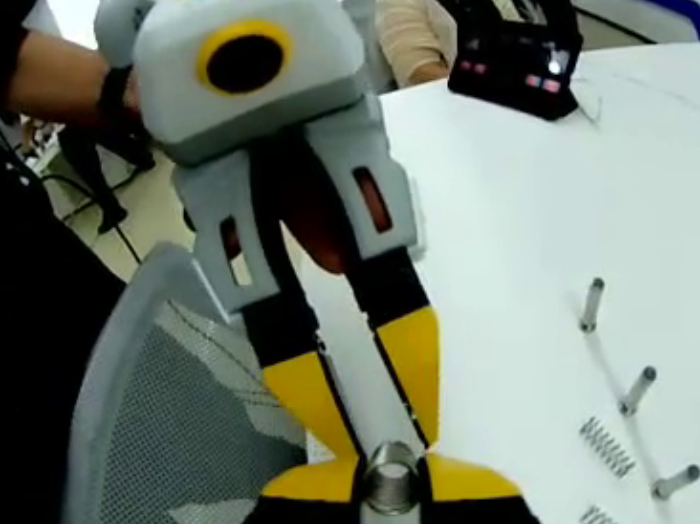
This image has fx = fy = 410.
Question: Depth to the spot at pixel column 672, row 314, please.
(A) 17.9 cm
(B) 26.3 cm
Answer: B

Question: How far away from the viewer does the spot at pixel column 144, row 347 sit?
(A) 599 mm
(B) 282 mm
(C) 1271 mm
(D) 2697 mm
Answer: B

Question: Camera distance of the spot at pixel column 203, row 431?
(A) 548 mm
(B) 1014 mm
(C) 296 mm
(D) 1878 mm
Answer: C

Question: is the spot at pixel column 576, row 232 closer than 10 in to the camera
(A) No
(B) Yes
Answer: A

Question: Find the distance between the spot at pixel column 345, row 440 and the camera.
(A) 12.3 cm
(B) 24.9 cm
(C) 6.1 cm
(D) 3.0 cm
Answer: A

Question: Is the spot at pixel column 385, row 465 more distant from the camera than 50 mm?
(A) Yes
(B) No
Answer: A

